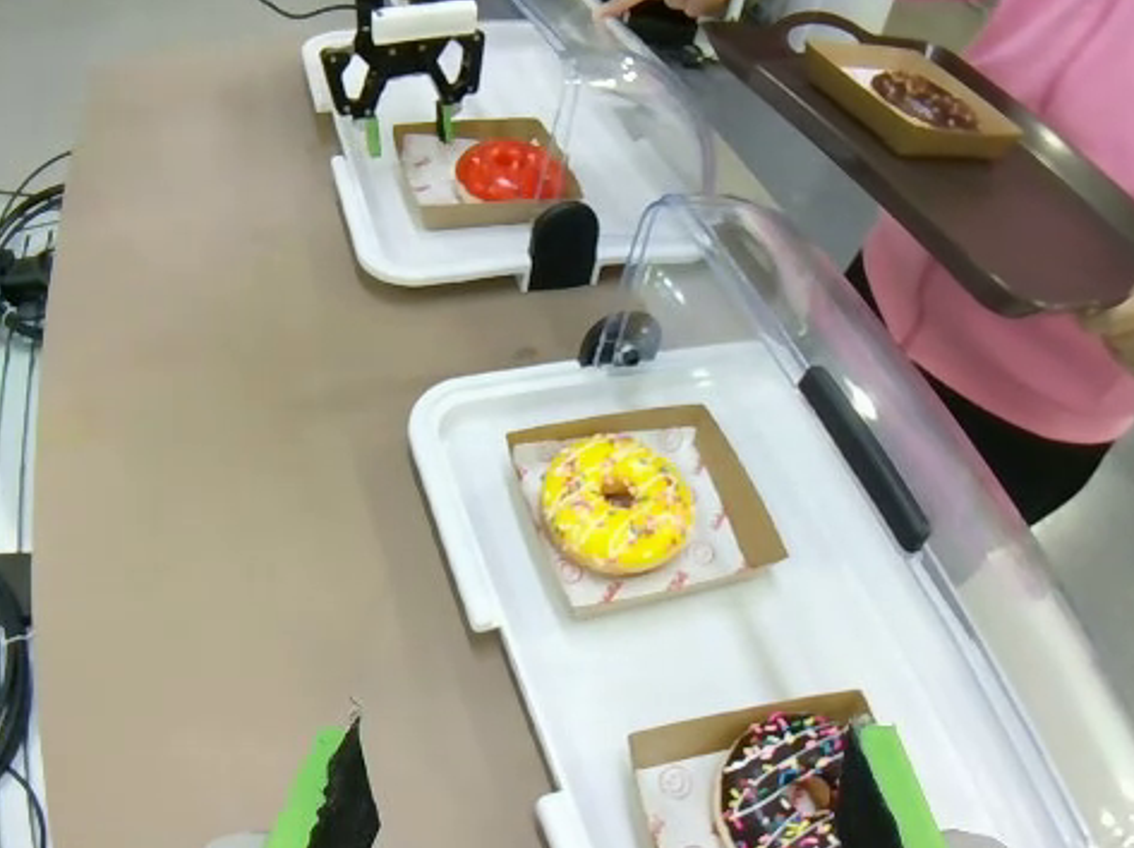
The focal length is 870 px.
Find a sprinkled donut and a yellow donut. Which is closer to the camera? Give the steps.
Sprinkled donut: pixel (780, 784), depth: about 41.5 cm
Yellow donut: pixel (619, 511), depth: about 51.0 cm
Comparison: 41.5 < 51.0
Closer to the camera: sprinkled donut
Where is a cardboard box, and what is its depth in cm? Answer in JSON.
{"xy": [437, 216], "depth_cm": 67.1}
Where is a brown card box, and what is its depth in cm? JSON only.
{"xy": [763, 547], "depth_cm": 52.1}
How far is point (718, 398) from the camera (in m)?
0.61
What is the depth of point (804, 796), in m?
0.41
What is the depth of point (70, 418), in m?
0.52
